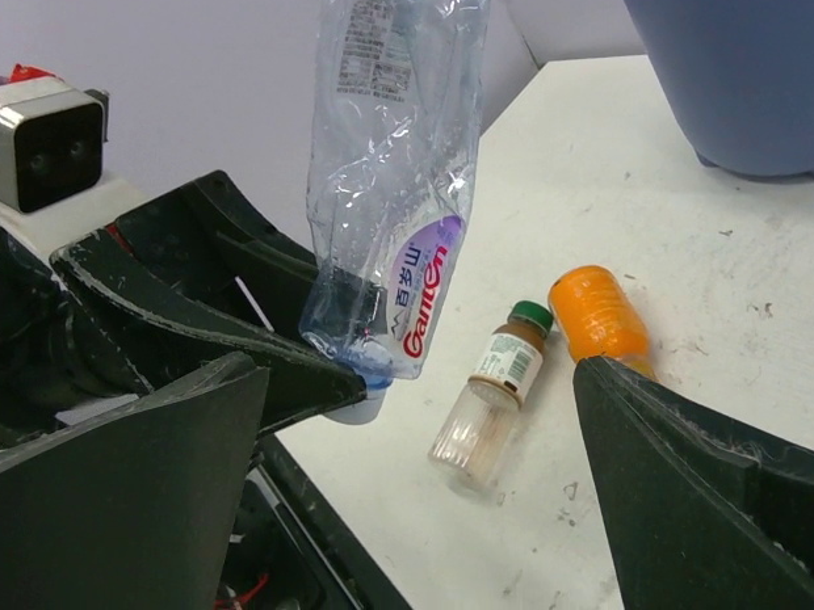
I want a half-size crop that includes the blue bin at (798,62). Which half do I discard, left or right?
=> left
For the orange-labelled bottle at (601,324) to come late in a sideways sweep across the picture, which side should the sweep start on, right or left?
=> left
